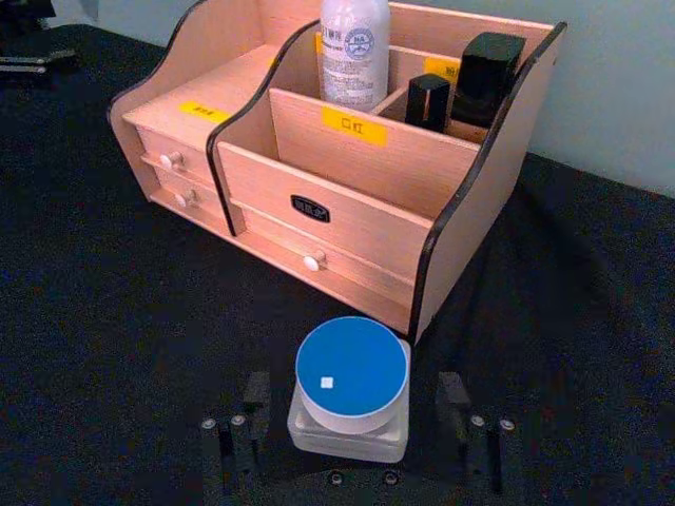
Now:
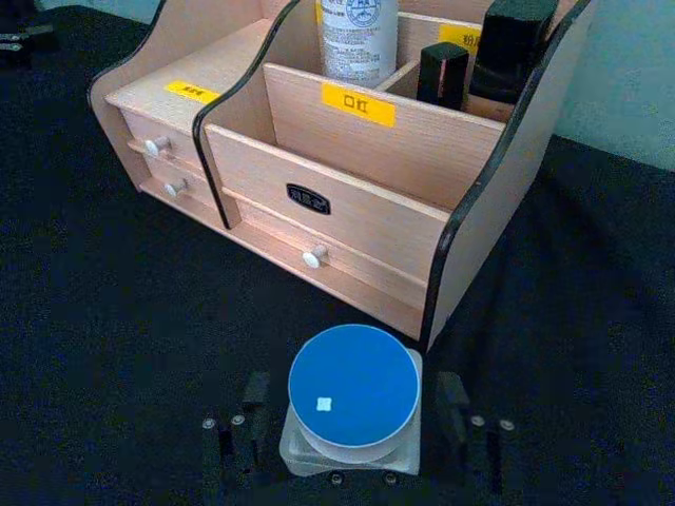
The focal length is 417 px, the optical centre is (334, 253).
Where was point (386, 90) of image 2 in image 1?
[379, 113]
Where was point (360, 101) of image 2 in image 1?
[355, 123]
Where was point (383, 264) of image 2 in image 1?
[376, 266]
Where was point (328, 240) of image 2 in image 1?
[327, 246]
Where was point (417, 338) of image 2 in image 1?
[405, 332]
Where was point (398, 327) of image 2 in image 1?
[388, 322]
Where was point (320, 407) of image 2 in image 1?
[323, 385]
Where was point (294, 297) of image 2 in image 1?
[296, 298]
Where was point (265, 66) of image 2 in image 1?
[270, 91]
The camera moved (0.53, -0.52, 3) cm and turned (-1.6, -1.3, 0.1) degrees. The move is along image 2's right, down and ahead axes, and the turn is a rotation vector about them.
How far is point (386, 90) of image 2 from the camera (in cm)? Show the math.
Same point in image 1: (379, 113)
Lens distortion: small
Without the rotation = (379, 113) rotated by (1.6, 1.3, -0.1) degrees = (389, 99)
Disparity in y = 99 − 90 = 9 px, too small to triangulate
Depth ≈ 24.4 cm
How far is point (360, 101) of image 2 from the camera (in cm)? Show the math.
Same point in image 1: (355, 123)
Lens distortion: small
Without the rotation = (355, 123) rotated by (1.6, 1.3, -0.1) degrees = (364, 110)
Disparity in y = 110 − 101 = 9 px, too small to triangulate
Depth ≈ 23.6 cm
